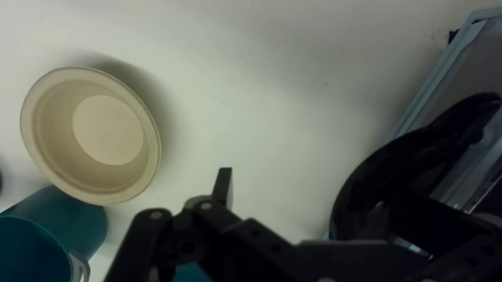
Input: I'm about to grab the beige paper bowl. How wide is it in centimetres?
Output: around 15.5 centimeters
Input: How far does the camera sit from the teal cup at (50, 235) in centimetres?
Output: around 40.3 centimeters
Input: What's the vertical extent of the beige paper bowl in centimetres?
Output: around 4.2 centimeters
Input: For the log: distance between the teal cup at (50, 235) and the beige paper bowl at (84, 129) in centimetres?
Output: around 17.6 centimeters
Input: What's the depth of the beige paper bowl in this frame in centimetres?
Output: around 34.8 centimeters
